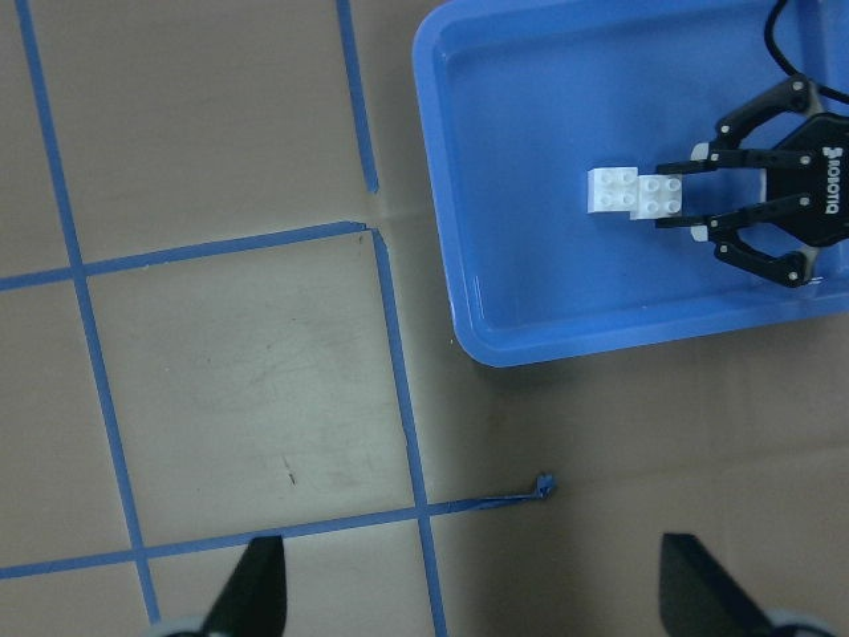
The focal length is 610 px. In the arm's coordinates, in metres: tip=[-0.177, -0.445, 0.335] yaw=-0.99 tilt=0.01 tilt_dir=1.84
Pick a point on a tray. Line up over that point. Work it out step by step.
Tray: at (540, 92)
Where the gripper would land: (448, 348)
Gap right in the picture ≈ 0.073 m
Gap up in the picture ≈ 0.200 m
Picture right, in the arm's axes = (cos(yaw), sin(yaw)) = (cos(-0.99), sin(-0.99)) = (0.549, -0.836)
Picture up, in the arm's axes = (-sin(yaw), cos(yaw)) = (0.836, 0.549)
Move = gap right * picture right + gap up * picture up = 0.073 * (0.549, -0.836) + 0.200 * (0.836, 0.549) = (0.207, 0.049) m
Goal = tip + move = (-0.177, -0.445) + (0.207, 0.049) = (0.030, -0.396) m
Length of the move = sqrt(0.207^2 + 0.049^2) = 0.213 m
Lined up to begin with (within 0.02 m)? 0.213 >= 0.02, so no
